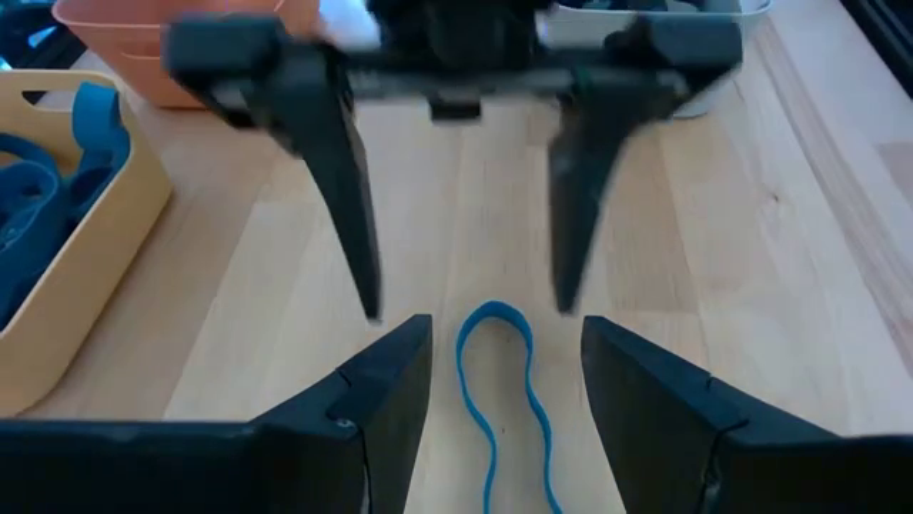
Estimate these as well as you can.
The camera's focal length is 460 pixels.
(1) Up or down relative to the camera picture to get the arm pointing at the orange basket at (116, 26)?
Solution: Up.
(2) how far do I still have to push forward to be even with the orange basket at (116, 26)
Report lengths in centimeters.
Solution: 25.3 cm.
(3) how far left-right is the yellow basket at (43, 336) relative to the hand
Report lengths in centimeters.
Solution: Left: 22.2 cm.
(4) Do we move right or left to line up with the orange basket at (116, 26)?
Solution: Left.
(5) How far forward is the yellow basket at (43, 336), measured from the fingertips along where the gripper points (centimeters)?
Solution: 10.8 cm.
